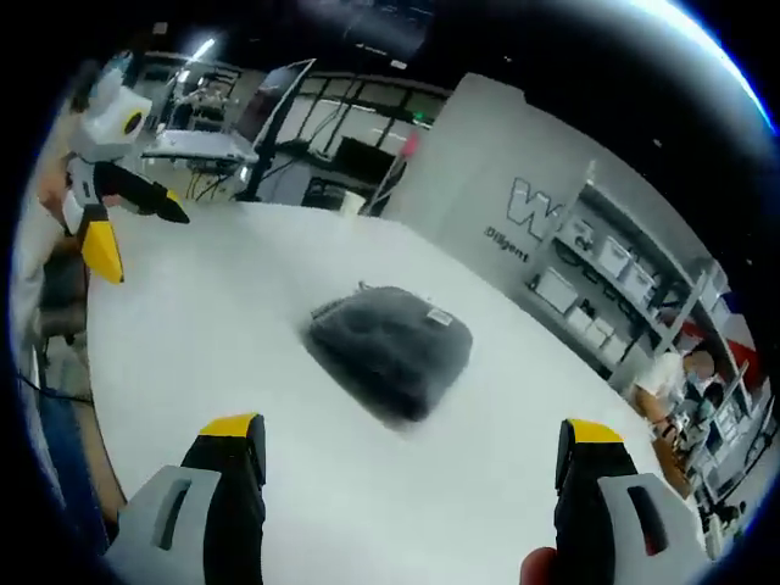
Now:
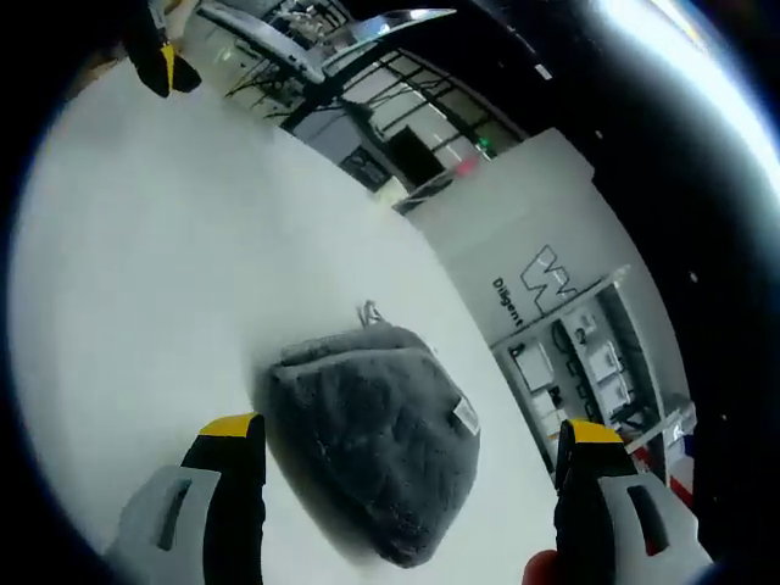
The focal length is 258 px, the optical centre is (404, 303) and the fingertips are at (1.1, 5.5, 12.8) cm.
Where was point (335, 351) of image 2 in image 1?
[338, 303]
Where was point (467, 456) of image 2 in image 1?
[449, 338]
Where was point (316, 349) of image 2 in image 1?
[327, 306]
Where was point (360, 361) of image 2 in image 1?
[352, 303]
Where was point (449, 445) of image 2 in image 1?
[428, 334]
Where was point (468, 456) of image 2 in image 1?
[449, 340]
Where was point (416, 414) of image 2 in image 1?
[397, 321]
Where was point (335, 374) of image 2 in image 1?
[340, 313]
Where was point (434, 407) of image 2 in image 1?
[411, 316]
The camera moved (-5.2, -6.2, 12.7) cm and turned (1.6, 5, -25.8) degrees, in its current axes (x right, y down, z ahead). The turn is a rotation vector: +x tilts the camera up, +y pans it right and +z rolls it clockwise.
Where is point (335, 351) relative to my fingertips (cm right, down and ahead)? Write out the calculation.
Same point in image 1: (338, 303)
Lens distortion: small
Corrected for the turn = (338, 303) rotated by (-1.6, -5, 25.8) degrees = (319, 276)
Parallax in y = 276 - 351 = -75 px
Pixels from centre = 276 - 303 = -27 px
Depth = (focal length · move down - pixels from centre · move ahead) / parallax = (258 · (-6.2) - (-27) · 12.7) / (-75) = (-1599.6 - (-342.9)) / (-75) = -1256.7 / (-75) = 16.8 cm
Right of the camera = (x - centre x) · depth / focal length = (335 - 404) · 16.8 / 258 = -4.5 cm
Down from the camera = (y - centre y) · depth / focal length = (351 - 303) · 16.8 / 258 = 3.1 cm
Offset = (right, down, depth) - fingertips = (-4.5, 3.1, 16.8) - (1.1, 5.5, 12.8) = (-5.6, -2.4, 4.0) cm
Between the fingers? no
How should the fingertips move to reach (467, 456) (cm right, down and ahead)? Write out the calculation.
Same point in image 1: (449, 338)
Lens distortion: too large to triangulate
Depth by eye ≈ 18.2 cm
Right of the camera ≈ 5.2 cm
Down from the camera ≈ 12.6 cm
Offset = (right, down, depth) - fingertips = (5.2, 12.6, 18.2) - (1.1, 5.5, 12.8) = (4.1, 7.1, 5.4) cm
Between the fingers? no
